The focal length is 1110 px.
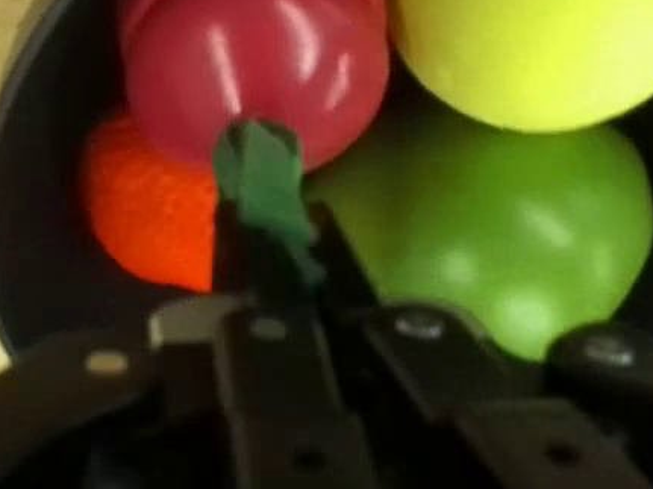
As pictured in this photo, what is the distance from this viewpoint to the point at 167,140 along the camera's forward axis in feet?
0.651

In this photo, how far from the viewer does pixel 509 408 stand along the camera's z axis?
11.1 cm

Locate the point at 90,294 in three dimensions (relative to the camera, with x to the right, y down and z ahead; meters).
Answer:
(-0.052, 0.011, 0.243)

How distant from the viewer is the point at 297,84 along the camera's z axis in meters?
0.189

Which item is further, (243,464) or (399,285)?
(399,285)

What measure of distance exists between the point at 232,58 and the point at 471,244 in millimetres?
70

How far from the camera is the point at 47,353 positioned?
11.9 centimetres

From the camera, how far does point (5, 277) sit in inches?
8.20

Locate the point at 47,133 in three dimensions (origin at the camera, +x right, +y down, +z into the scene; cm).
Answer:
(-5.7, -2.3, 22.2)

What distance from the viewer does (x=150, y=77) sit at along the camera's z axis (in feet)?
0.628

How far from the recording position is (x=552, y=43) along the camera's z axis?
20.7 centimetres

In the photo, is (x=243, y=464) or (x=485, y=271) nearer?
(x=243, y=464)

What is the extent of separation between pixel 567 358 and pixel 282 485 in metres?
0.048

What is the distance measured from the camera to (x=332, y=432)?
3.97 inches

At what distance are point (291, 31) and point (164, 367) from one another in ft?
0.258

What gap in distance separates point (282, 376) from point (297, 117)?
88 mm

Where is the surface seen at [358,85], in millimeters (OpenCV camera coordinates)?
(5, -27, 196)

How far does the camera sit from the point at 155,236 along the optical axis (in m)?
0.222

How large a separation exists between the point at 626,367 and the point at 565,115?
3.96 inches

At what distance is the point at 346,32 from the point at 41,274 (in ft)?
0.270
